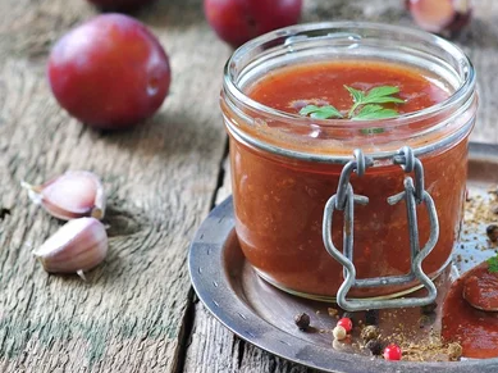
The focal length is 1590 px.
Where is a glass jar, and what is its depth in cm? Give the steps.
Location: (368, 160)
Opposite edges: (347, 306), (352, 24)
Apparent span = √((352 − 347)² + (306 − 24)²) = 282 px
Actual span ≈ 9.4 cm
Distance from the camera = focal length × actual span ÷ apparent span = 1590 × 9.4 ÷ 282 = 53.0 cm
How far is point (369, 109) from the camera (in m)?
0.530
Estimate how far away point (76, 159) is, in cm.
66.9
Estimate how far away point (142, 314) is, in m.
0.555
